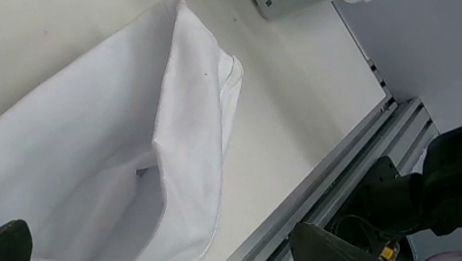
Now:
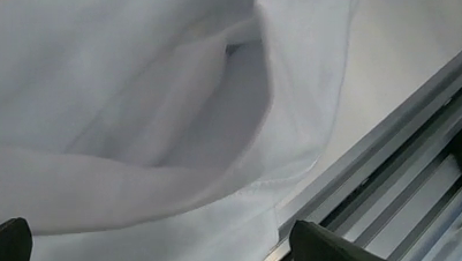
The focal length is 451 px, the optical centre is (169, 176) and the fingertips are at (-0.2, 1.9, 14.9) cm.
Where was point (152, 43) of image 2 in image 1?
[81, 170]
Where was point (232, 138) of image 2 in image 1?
[140, 236]
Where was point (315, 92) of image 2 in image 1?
[200, 200]
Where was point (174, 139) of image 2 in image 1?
[100, 241]
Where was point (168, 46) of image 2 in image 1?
[92, 172]
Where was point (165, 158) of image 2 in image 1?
[93, 256]
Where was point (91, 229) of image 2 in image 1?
out of view
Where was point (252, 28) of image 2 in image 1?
[152, 157]
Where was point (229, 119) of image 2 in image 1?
[139, 222]
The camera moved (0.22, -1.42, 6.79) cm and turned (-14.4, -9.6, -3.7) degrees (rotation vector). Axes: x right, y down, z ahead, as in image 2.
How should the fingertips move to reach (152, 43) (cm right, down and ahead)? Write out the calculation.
In image 1: (81, 170)
Lens distortion: small
Without the rotation = (81, 170) rotated by (14.4, 9.6, 3.7) degrees = (161, 51)
Disparity in x = 161 - 152 = 9 px, too small to triangulate
Depth: about 24.7 cm
Right of the camera = (x - centre x) * depth / focal length = (152 - 169) * 24.7 / 451 = -0.9 cm
Down from the camera = (y - centre y) * depth / focal length = (43 - 176) * 24.7 / 451 = -7.3 cm
From the fingertips = (right, down, depth) - fingertips = (-0.9, -7.3, 24.7) - (-0.2, 1.9, 14.9) = (-0.7, -9.2, 9.8) cm
Would closing now pinch that exact spot? no
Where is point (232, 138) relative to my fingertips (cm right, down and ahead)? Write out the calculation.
In image 1: (140, 236)
Lens distortion: small, but the point shifts too little to triangulate reliably
Depth: about 16.2 cm
Right of the camera = (x - centre x) * depth / focal length = (232 - 169) * 16.2 / 451 = 2.3 cm
Down from the camera = (y - centre y) * depth / focal length = (138 - 176) * 16.2 / 451 = -1.4 cm
From the fingertips = (right, down, depth) - fingertips = (2.3, -1.4, 16.2) - (-0.2, 1.9, 14.9) = (2.5, -3.3, 1.3) cm
Would closing now pinch that exact spot? no
